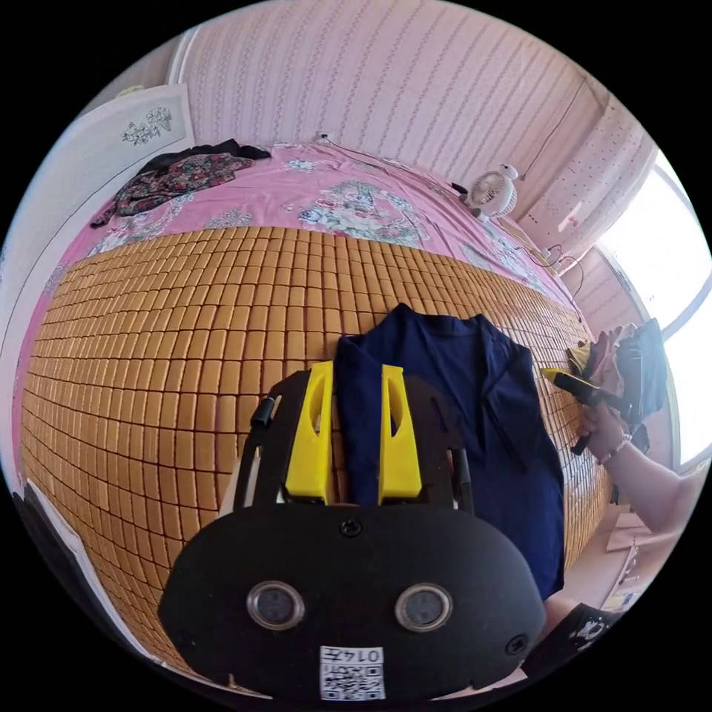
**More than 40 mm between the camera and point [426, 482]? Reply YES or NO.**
YES

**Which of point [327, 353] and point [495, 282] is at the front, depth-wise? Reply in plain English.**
Point [327, 353] is the nearer one.

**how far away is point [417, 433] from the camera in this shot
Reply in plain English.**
Its depth is about 78 mm.

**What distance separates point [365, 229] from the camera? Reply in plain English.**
Depth: 379 mm.

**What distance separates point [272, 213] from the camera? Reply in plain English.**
I'd estimate 330 mm.

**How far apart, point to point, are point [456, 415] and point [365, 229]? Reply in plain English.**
Somewhere around 383 mm.

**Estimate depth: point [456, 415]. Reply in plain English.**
I'd say 242 mm.

